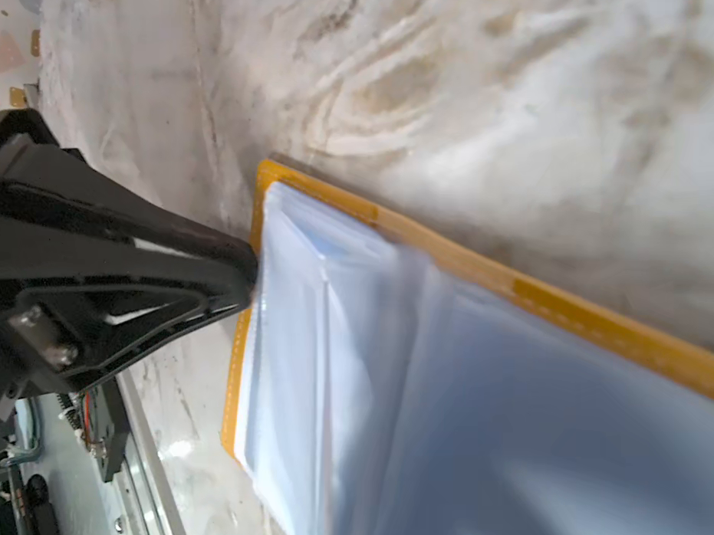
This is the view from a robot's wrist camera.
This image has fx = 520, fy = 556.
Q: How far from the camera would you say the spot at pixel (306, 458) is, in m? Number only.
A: 0.138
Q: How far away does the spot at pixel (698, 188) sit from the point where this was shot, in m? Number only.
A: 0.079
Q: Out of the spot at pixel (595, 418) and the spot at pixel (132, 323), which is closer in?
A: spot at pixel (595, 418)
